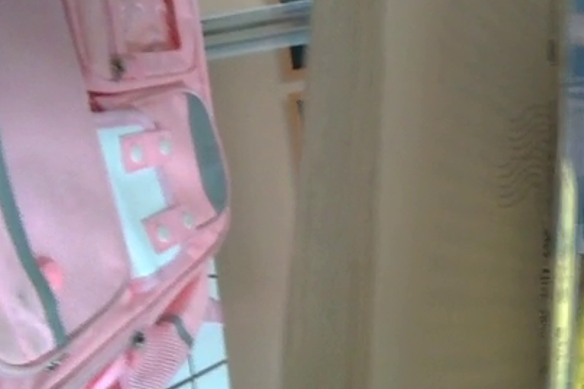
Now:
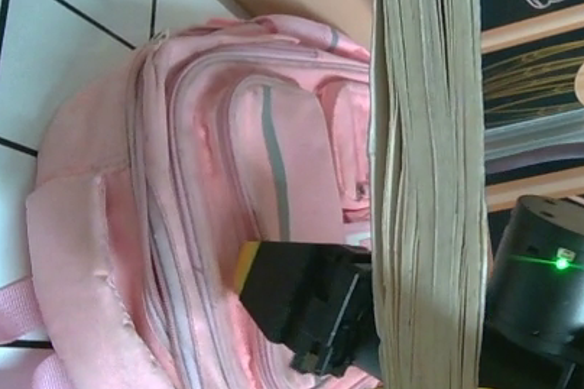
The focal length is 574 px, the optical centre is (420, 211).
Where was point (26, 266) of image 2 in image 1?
out of view
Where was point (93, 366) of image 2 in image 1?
out of view
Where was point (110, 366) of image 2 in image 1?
out of view
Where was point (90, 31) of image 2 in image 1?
out of view
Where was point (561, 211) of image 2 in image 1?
moved
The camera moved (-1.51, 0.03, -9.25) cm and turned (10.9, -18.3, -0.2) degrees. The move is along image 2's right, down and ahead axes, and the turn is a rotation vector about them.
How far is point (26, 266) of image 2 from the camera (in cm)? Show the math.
In image 1: out of view, so can't triangulate
Estimated depth ≈ 28.7 cm
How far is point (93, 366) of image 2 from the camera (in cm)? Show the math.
In image 1: out of view, so can't triangulate
Estimated depth ≈ 26.3 cm
